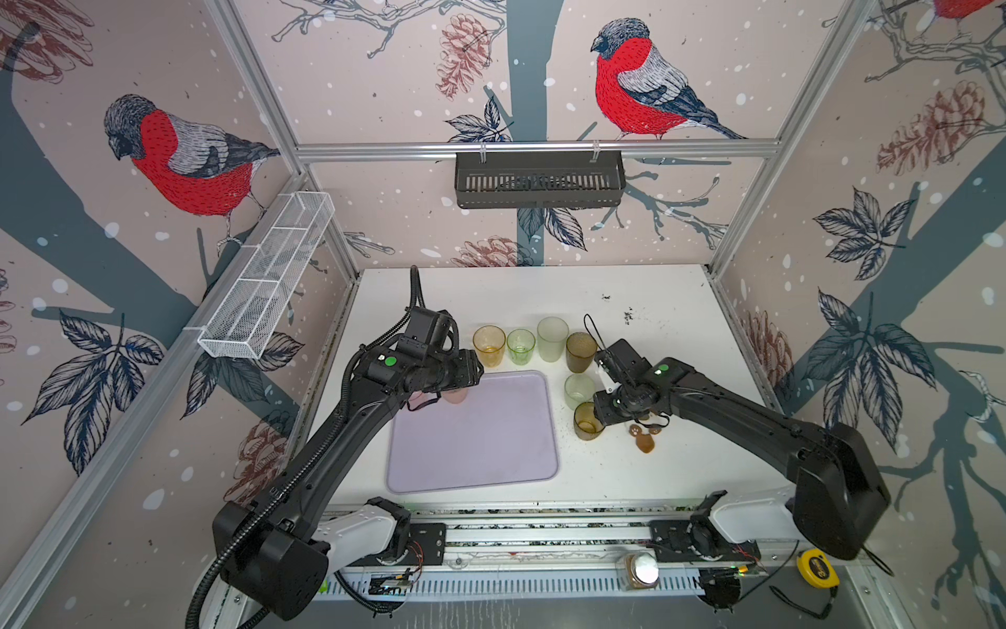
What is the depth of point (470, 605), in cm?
68.6
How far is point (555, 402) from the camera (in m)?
0.937
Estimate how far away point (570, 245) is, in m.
1.212
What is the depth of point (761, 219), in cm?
107.5
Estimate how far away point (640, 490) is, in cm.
81.2
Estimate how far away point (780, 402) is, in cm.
97.9
